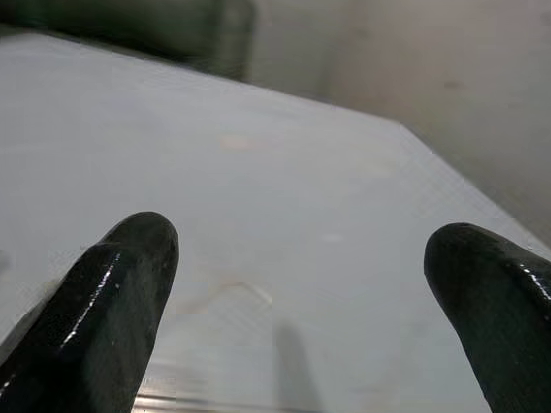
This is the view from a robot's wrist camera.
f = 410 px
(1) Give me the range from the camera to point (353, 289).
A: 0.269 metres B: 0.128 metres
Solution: A: 0.269 metres
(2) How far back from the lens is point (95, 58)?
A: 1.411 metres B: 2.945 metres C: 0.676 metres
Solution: C: 0.676 metres
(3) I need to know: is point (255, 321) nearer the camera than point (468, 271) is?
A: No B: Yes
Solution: A: No
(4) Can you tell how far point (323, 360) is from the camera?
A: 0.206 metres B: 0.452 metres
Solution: A: 0.206 metres
